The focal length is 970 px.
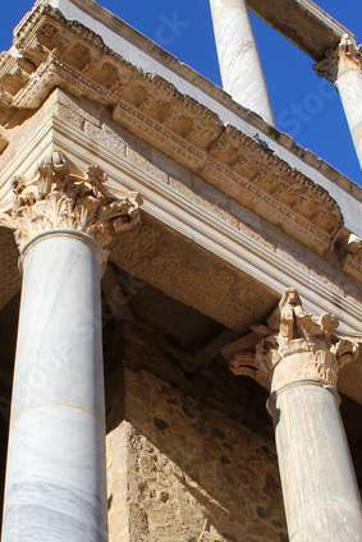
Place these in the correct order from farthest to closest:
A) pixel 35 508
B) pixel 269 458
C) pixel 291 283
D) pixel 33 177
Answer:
pixel 269 458
pixel 291 283
pixel 33 177
pixel 35 508

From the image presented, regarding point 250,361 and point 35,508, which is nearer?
point 35,508

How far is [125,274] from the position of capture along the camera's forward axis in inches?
330

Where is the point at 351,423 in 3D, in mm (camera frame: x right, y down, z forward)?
(1730, 1554, 9781)

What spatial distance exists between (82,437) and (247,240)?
2.95 metres

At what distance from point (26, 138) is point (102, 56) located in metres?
0.79

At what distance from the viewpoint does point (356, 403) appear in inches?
377

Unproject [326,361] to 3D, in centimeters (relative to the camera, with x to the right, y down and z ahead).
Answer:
(109, 68, 724)

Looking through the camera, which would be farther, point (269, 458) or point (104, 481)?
point (269, 458)

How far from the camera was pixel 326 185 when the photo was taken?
9.04 metres

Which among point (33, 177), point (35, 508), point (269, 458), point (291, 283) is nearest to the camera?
point (35, 508)

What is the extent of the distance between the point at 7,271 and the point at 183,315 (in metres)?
2.15

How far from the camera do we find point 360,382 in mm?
8238

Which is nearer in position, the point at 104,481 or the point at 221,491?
the point at 104,481

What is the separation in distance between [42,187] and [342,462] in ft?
8.98

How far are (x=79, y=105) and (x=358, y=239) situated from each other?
277 cm

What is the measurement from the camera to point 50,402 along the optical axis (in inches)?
198

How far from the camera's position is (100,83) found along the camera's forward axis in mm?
7034

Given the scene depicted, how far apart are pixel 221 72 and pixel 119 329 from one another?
3135 millimetres

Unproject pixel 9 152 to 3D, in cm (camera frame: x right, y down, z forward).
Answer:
(-122, -84, 703)

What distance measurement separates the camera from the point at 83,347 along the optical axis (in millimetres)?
5362

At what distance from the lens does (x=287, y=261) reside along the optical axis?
772 cm

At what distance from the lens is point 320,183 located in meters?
8.97
